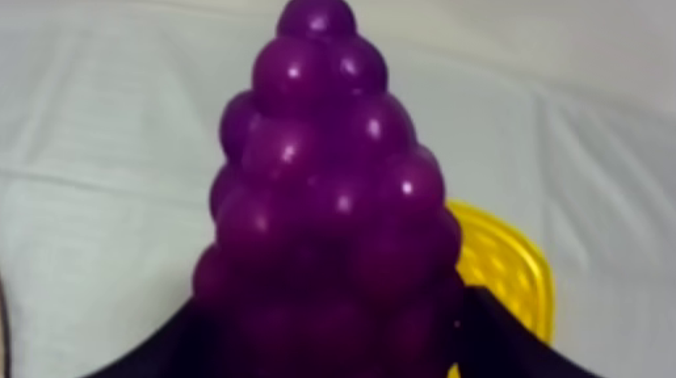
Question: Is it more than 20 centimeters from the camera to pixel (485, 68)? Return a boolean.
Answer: true

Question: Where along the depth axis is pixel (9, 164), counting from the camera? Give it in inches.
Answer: 14.7

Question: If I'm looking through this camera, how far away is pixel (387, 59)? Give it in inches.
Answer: 18.6

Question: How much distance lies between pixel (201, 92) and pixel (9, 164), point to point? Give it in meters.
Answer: 0.184

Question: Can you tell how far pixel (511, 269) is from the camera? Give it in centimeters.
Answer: 32.0

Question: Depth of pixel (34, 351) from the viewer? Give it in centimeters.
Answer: 32.2

